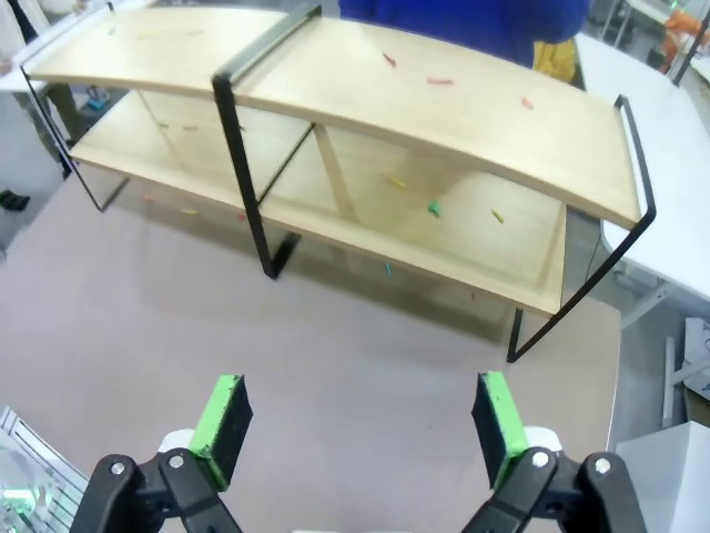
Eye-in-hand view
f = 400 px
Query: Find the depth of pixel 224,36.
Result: Approximately 410 mm.
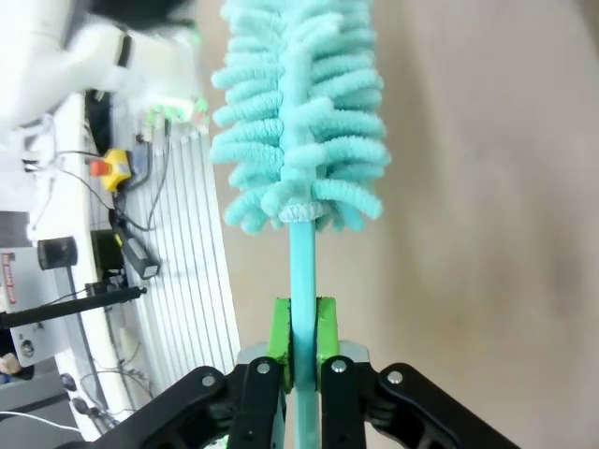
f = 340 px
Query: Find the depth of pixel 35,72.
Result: Approximately 330 mm.
